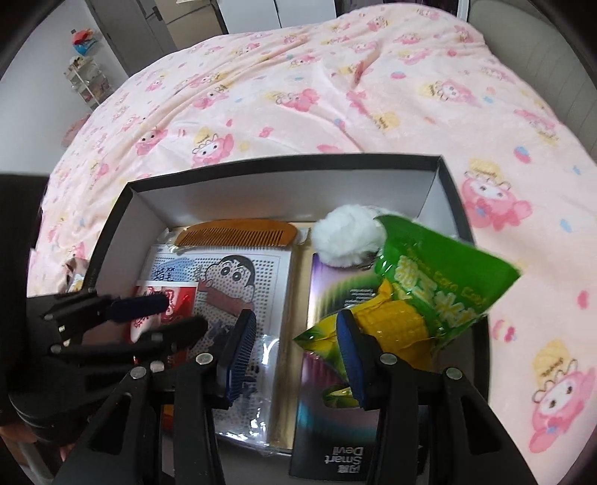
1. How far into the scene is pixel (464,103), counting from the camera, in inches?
Roughly 8.4 inches
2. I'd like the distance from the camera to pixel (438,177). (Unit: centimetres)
Roughly 14.0 centimetres
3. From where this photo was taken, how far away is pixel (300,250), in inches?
Roughly 7.7 inches
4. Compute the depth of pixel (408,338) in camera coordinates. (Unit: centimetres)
Roughly 10.5 centimetres
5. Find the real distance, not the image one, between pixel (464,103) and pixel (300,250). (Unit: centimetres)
Roughly 32.6 centimetres
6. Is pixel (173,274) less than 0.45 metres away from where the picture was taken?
Yes
